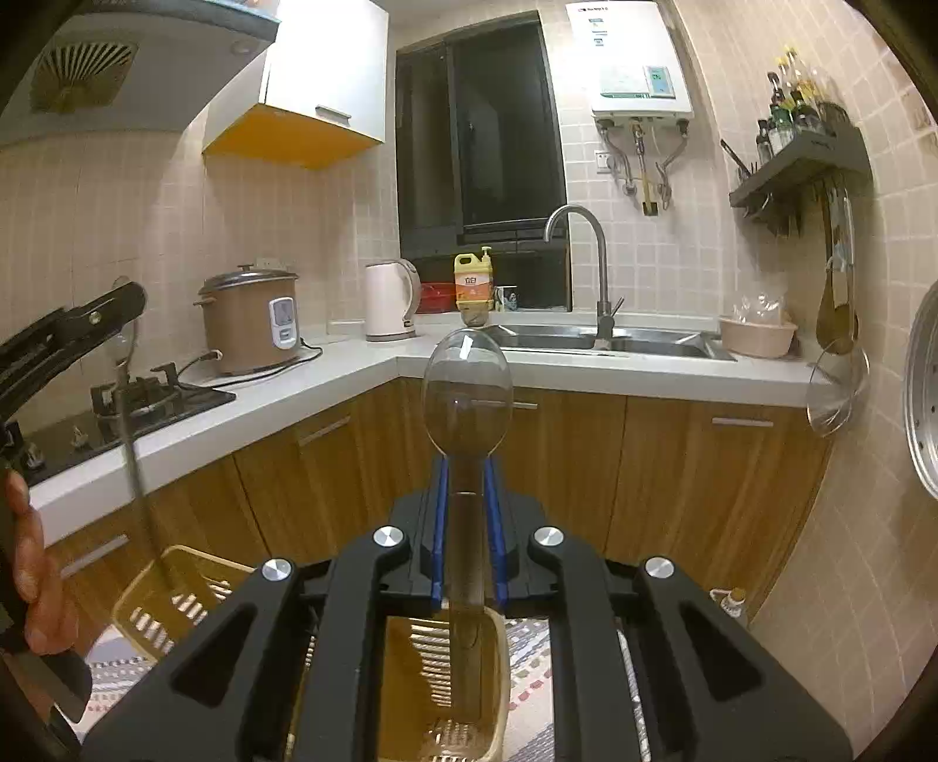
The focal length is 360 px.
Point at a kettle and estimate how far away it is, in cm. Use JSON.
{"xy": [390, 299], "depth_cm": 105.2}
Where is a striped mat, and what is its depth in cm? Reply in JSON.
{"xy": [531, 680], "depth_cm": 19.4}
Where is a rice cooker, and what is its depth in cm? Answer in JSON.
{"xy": [252, 323], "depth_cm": 73.0}
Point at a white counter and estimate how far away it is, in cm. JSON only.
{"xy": [364, 376], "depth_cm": 74.2}
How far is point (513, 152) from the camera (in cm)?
120.8
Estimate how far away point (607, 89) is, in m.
0.819
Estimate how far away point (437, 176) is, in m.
1.382
